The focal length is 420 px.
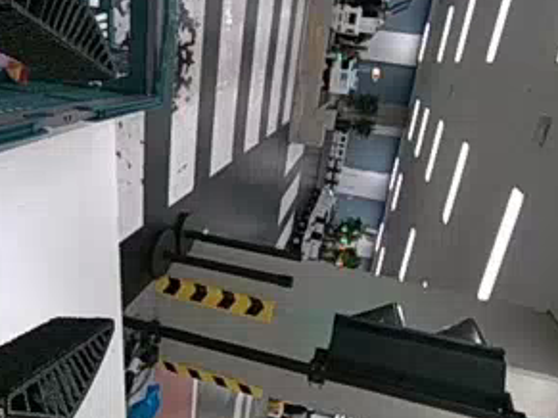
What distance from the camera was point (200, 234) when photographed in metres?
3.053

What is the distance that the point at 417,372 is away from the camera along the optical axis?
5.774 feet

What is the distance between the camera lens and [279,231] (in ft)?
25.395

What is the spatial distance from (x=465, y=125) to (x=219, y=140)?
4.553 metres

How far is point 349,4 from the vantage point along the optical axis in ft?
27.362

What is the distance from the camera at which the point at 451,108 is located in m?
7.580

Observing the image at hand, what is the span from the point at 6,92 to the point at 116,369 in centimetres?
61.1

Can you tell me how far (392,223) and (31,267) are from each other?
38.905 feet

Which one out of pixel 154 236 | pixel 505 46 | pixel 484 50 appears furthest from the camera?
pixel 484 50

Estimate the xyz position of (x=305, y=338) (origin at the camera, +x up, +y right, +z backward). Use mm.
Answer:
(-817, 167, -2645)

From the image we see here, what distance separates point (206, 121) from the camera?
3052 millimetres

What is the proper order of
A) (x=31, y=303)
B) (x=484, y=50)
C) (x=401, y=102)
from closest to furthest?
(x=31, y=303) → (x=484, y=50) → (x=401, y=102)

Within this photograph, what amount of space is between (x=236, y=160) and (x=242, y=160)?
0.214 metres

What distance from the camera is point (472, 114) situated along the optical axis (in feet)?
19.898

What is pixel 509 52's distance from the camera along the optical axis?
5.014 meters

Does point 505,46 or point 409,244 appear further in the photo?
point 409,244

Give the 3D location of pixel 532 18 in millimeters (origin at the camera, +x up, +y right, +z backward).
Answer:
(2078, 2748, -4488)

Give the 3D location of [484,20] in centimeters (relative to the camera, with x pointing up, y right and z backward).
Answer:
(296.6, 321.0, -646.5)

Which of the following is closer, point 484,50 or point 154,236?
point 154,236

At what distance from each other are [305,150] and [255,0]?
595.6 centimetres

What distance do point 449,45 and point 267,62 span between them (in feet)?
20.344

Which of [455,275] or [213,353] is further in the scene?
[455,275]

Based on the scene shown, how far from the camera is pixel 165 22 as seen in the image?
1.368 ft
